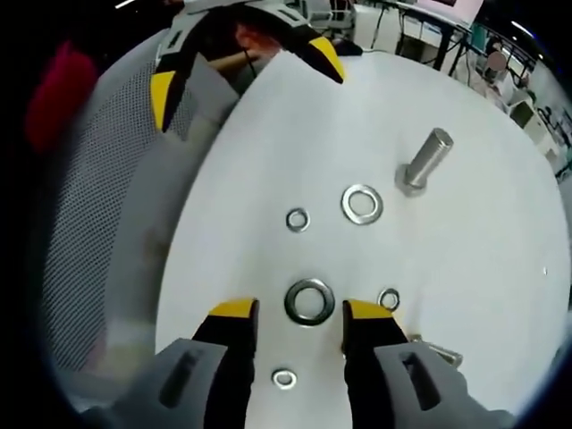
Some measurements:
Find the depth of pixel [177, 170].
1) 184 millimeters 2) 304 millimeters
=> 1
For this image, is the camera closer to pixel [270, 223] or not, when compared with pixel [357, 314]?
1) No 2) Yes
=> 1
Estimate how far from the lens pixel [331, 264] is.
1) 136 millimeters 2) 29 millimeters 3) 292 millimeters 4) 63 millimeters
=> 1
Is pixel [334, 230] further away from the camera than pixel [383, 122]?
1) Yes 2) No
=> 2
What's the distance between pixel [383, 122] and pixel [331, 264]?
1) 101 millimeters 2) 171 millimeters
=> 2
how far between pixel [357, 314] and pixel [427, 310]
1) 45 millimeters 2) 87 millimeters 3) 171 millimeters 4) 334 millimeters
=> 2
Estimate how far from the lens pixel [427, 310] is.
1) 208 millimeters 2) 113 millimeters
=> 2
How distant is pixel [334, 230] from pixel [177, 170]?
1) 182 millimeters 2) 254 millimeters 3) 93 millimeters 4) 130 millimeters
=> 1
